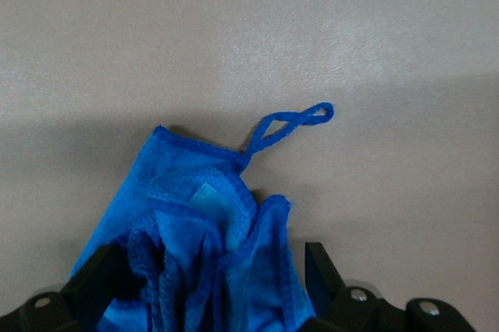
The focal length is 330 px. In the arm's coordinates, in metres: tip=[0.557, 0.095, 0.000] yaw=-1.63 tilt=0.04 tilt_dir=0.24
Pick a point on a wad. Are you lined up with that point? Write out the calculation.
Wad: at (205, 249)
Spot straight below the gripper: (211, 250)
Gap right in the picture ~ 0.000 m
Gap up in the picture ~ 0.013 m
Picture right, in the arm's axes = (cos(yaw), sin(yaw)) = (cos(-1.63), sin(-1.63)) = (-0.059, -0.998)
Picture up, in the arm's axes = (-sin(yaw), cos(yaw)) = (0.998, -0.059)
Move = gap right * picture right + gap up * picture up = 0.000 * (-0.059, -0.998) + 0.013 * (0.998, -0.059) = (0.013, -0.001) m
Goal = tip + move = (0.557, 0.095) + (0.013, -0.001) = (0.570, 0.094) m
Distance to move = sqrt(0.013**2 + (-0.001)**2) = 0.013 m
Lined up (within 0.02 m)? 0.013 < 0.02, so yes
